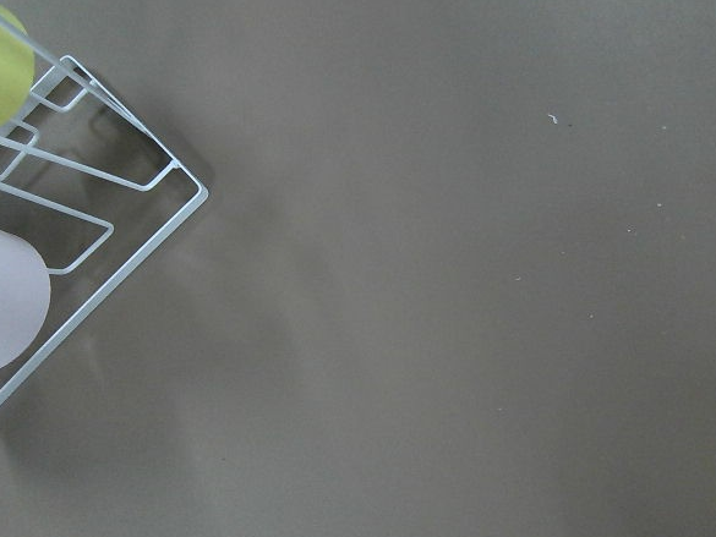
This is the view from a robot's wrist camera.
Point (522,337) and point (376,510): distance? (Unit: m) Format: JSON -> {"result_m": 0.139}
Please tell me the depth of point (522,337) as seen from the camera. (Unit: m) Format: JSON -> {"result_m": 0.352}
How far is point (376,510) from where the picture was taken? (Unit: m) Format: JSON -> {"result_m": 0.347}
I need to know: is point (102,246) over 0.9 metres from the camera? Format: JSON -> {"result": false}
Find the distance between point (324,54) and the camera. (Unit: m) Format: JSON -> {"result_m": 0.375}
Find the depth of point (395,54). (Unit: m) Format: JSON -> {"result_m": 0.373}
